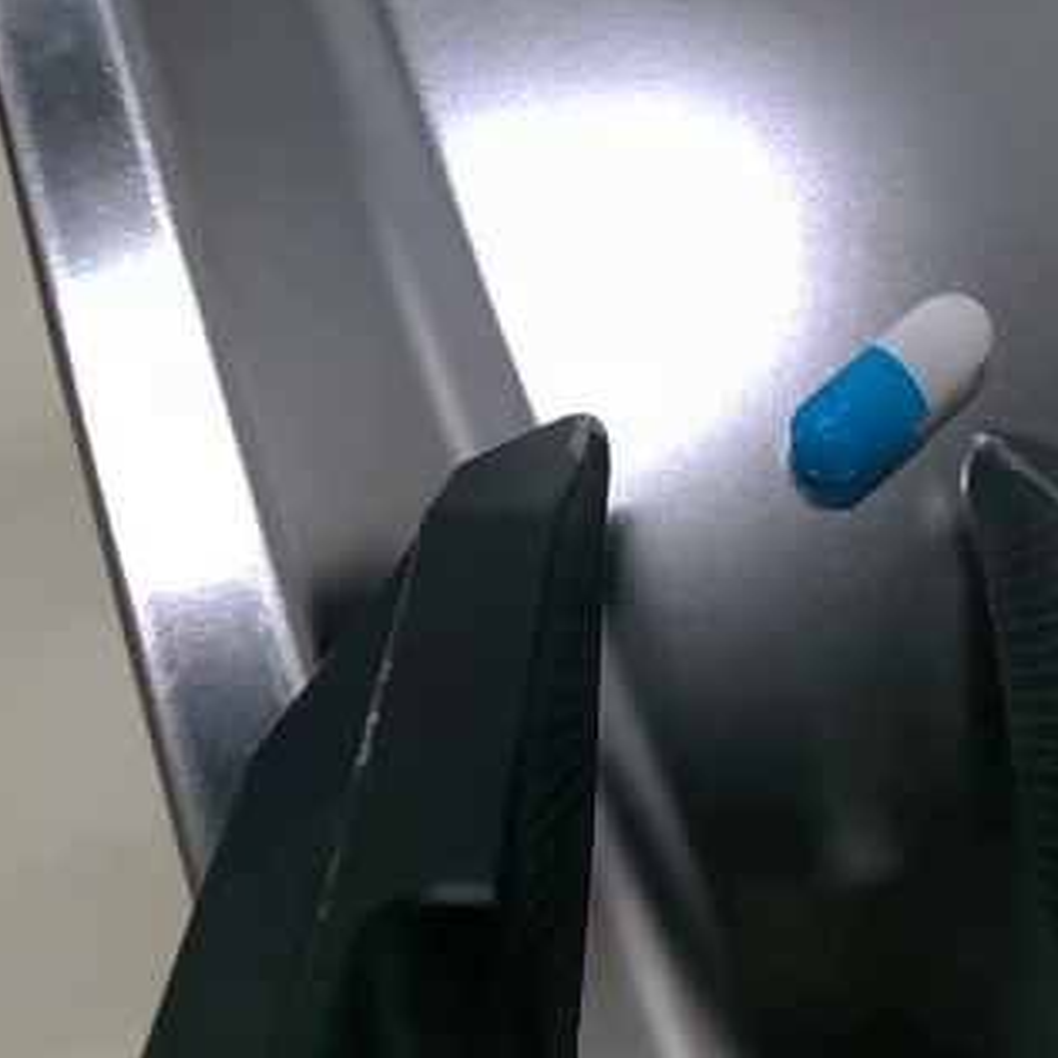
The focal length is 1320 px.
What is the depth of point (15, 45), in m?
0.101
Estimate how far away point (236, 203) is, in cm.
10.4
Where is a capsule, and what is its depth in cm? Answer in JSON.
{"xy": [858, 428], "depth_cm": 10.9}
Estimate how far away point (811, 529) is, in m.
0.111
